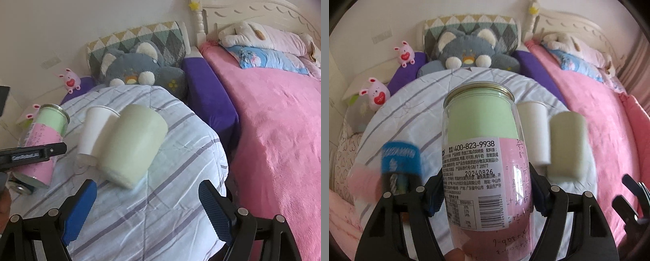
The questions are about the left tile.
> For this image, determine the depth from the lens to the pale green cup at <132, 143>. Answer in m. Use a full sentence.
The pale green cup at <132, 143> is at a depth of 0.181 m.
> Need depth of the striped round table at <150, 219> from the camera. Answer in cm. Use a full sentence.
The distance from the camera to the striped round table at <150, 219> is 16.5 cm.
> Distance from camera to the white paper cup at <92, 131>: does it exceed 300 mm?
no
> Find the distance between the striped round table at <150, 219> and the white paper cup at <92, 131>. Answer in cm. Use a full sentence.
The distance separating the striped round table at <150, 219> and the white paper cup at <92, 131> is roughly 15.3 cm.
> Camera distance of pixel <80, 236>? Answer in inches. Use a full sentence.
The estimated depth of pixel <80, 236> from the camera is 6.0 in.
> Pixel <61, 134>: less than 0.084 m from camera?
no
